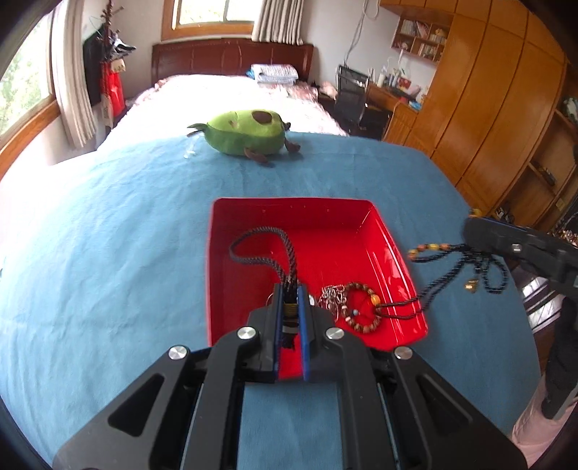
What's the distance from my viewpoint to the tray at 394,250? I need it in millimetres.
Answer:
Relative to the camera, the tray at 394,250 sits at a depth of 296mm.
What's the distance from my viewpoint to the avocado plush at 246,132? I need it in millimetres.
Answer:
Relative to the camera, the avocado plush at 246,132 sits at a depth of 418mm.
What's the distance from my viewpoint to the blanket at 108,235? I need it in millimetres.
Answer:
Relative to the camera, the blanket at 108,235 sits at a depth of 291mm.
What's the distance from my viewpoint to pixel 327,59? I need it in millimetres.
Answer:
Relative to the camera, pixel 327,59 sits at a depth of 2040mm.
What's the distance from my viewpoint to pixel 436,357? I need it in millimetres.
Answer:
Relative to the camera, pixel 436,357 sits at a depth of 259mm.
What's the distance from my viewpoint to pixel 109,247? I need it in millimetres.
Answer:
Relative to the camera, pixel 109,247 sits at a depth of 278mm.
